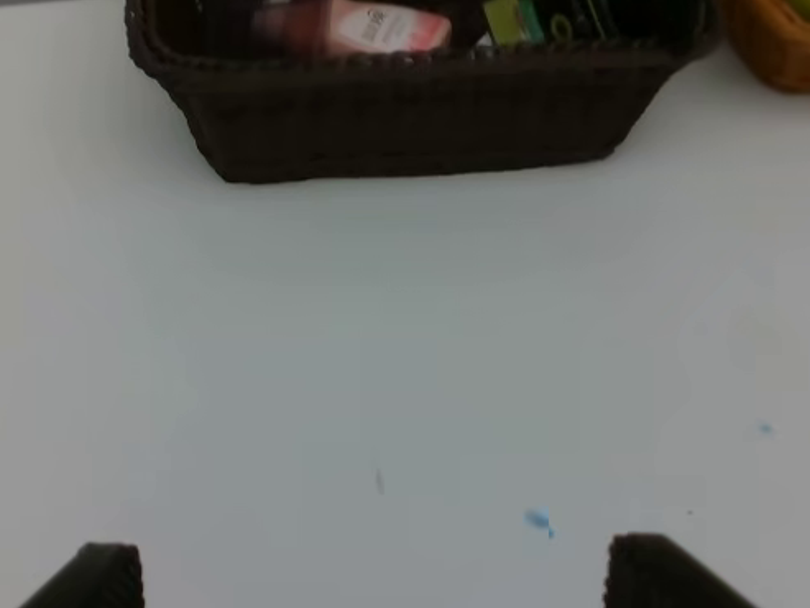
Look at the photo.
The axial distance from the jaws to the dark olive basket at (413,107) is 15.9 in.
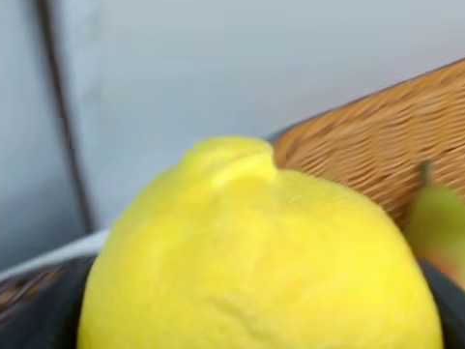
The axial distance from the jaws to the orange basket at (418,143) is 8.4 in.
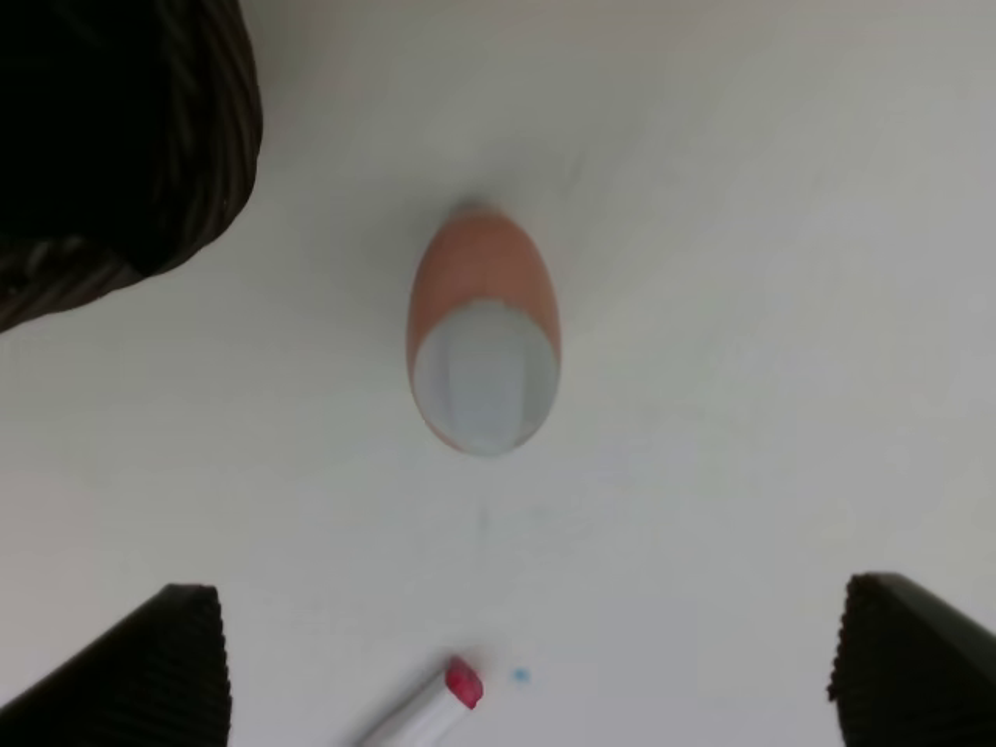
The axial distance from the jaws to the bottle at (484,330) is 2.3 in.
